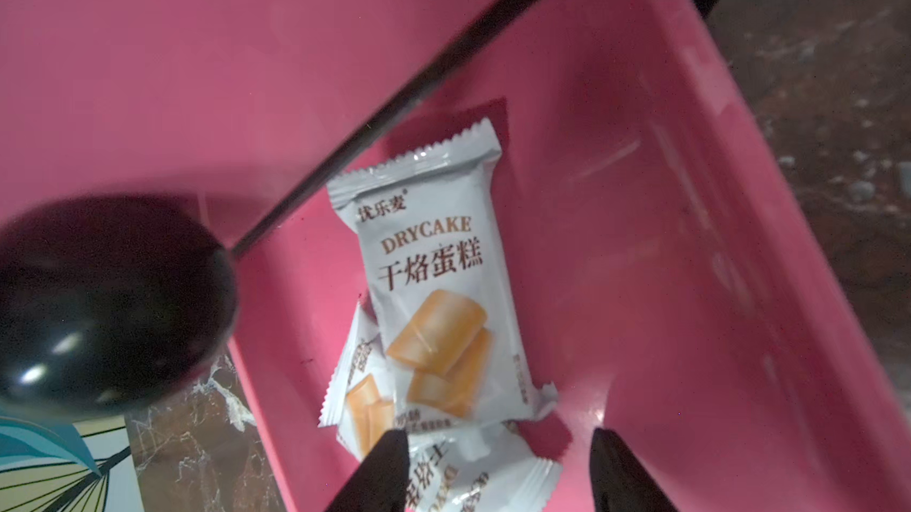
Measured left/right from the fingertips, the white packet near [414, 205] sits 2.4 cm left.
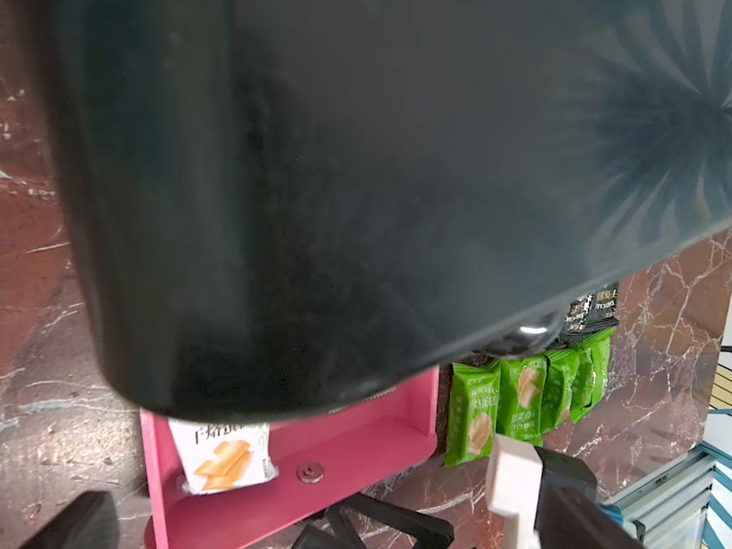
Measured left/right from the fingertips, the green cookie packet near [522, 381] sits 16.0 cm right.
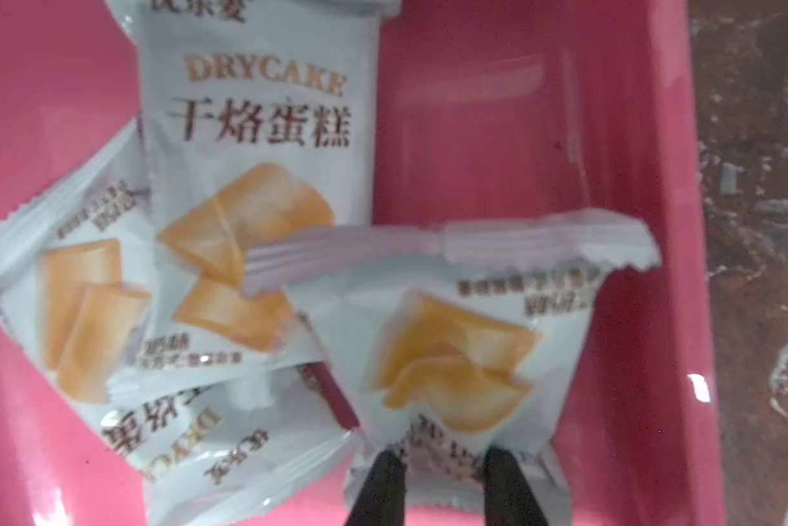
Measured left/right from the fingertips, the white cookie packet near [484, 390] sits 0.7 cm right.
